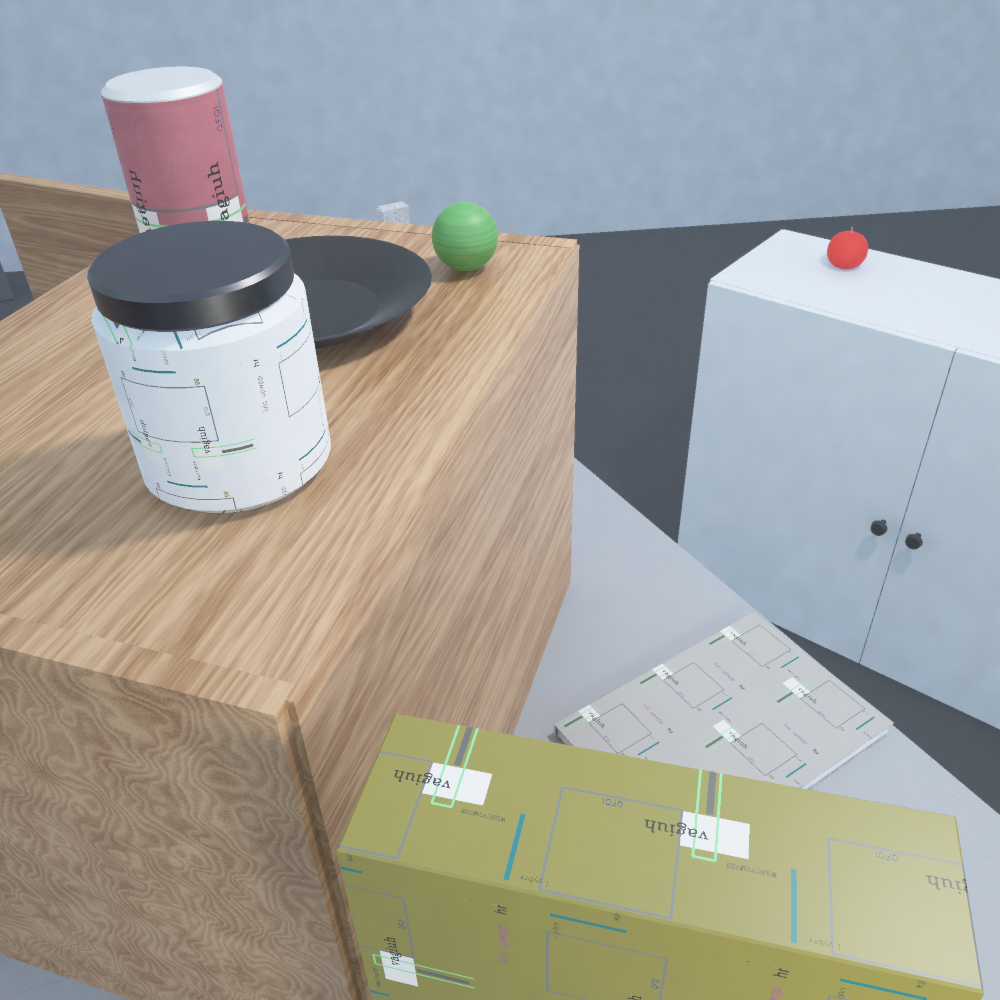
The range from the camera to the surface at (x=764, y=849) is 282 millimetres.
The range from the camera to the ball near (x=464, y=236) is 571 millimetres.
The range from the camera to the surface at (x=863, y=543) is 1652 millimetres.
